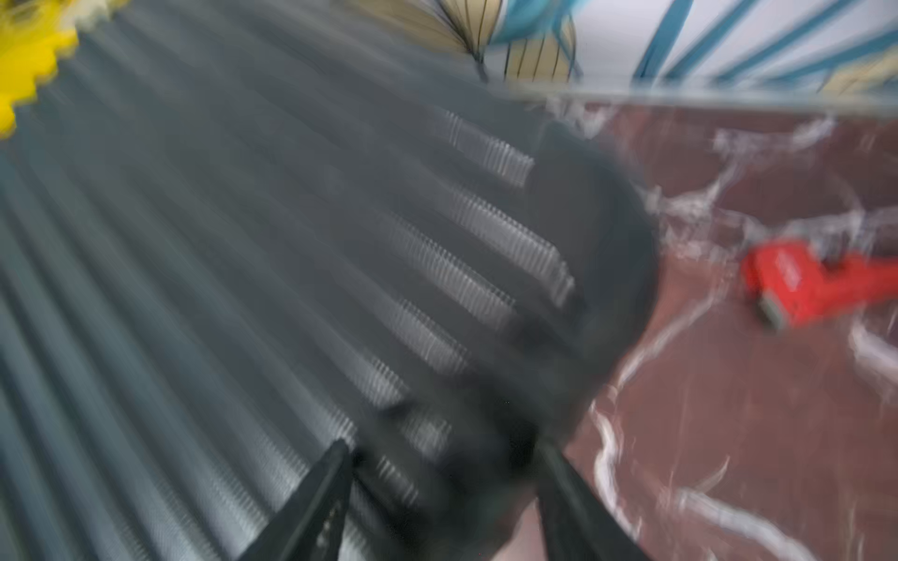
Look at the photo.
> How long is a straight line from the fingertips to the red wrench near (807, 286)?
0.314m.
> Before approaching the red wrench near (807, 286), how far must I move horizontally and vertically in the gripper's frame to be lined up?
Right 0.275m / down 0.024m.
